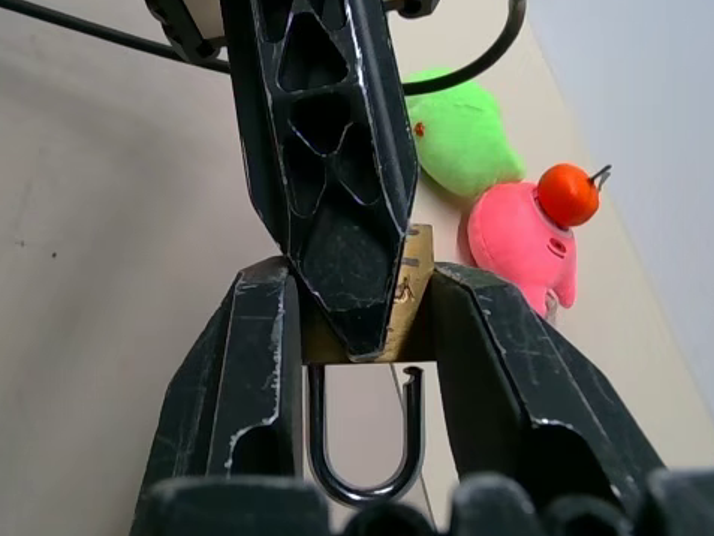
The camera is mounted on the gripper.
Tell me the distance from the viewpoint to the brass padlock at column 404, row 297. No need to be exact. Approximately 4 in.
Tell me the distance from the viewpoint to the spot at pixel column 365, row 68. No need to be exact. Approximately 4 in.
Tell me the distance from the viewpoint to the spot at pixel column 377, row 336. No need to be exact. Approximately 4 in.
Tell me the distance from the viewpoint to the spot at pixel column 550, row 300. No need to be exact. Approximately 17 in.
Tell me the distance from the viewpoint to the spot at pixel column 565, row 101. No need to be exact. Approximately 25 in.
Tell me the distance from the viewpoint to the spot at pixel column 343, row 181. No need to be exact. Approximately 4 in.
